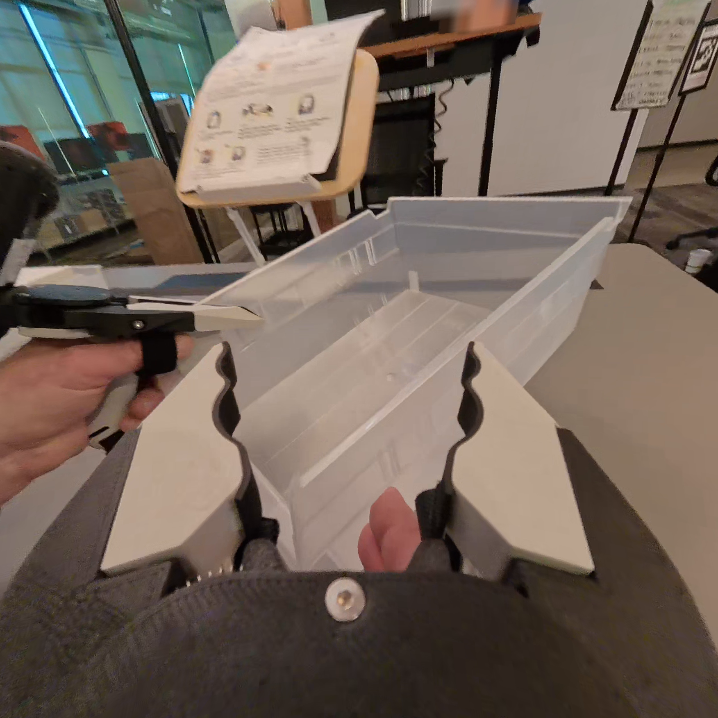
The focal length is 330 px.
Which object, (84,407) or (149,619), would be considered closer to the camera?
(149,619)

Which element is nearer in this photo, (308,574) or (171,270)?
(308,574)

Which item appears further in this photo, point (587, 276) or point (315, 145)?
point (315, 145)

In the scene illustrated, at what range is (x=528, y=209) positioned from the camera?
0.877 ft

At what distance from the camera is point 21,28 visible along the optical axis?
13.838 feet

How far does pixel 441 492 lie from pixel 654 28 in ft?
6.674

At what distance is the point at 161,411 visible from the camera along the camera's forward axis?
88 mm

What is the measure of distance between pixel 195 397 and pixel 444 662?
8.3 centimetres

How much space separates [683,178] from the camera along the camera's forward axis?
4.016 m

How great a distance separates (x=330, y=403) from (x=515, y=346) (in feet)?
0.487

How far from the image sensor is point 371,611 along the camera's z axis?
4.7 cm

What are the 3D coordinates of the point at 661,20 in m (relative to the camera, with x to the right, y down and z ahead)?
(1.094, -1.227, 1.281)

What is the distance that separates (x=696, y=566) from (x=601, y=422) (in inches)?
4.53

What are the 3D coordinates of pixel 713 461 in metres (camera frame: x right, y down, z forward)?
(0.259, 0.075, 0.247)

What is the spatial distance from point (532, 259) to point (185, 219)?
3.655m

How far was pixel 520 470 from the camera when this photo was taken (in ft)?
0.247

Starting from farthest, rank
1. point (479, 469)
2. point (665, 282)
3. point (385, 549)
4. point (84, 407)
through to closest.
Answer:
point (665, 282) → point (84, 407) → point (385, 549) → point (479, 469)

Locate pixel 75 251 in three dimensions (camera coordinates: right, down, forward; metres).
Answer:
(-3.893, -1.465, 4.467)

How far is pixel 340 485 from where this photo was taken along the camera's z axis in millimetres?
132

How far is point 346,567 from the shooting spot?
6.05 inches

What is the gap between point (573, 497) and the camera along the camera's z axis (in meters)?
0.070

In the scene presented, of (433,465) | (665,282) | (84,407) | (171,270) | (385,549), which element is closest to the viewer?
(385,549)

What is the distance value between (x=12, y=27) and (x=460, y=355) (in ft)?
23.683
